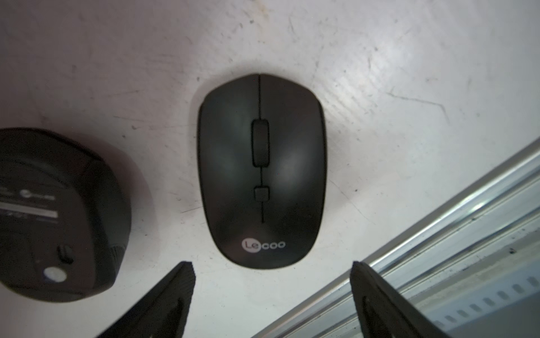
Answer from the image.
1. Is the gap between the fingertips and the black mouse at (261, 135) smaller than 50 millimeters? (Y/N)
N
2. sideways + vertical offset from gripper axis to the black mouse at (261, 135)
left 4 millimeters / up 65 millimeters
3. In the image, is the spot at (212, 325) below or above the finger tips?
below
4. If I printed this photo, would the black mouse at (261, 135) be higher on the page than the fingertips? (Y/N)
Y
